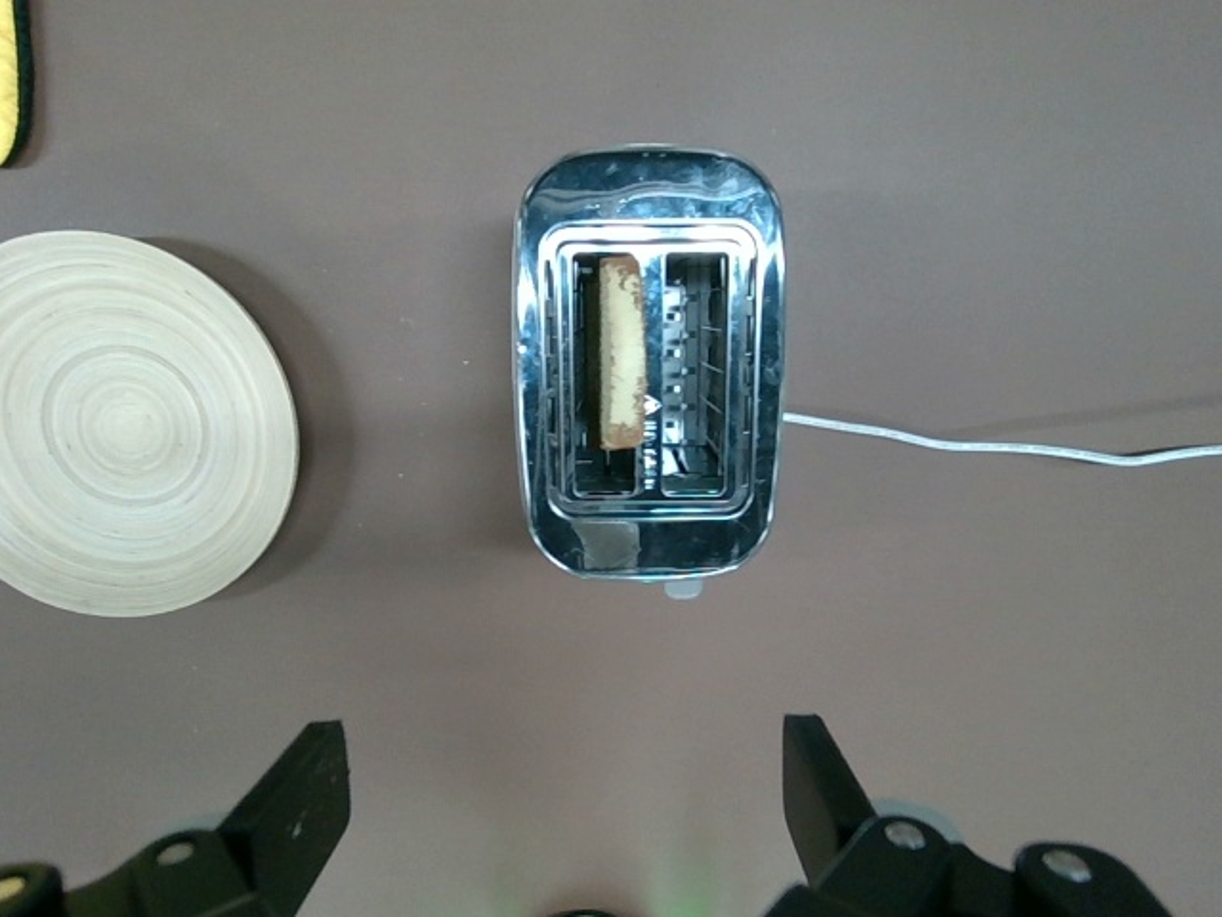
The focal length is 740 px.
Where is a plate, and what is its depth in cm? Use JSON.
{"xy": [149, 421], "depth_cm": 58.6}
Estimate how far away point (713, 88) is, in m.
0.560
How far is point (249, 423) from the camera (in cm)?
57.3
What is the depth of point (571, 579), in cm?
63.6
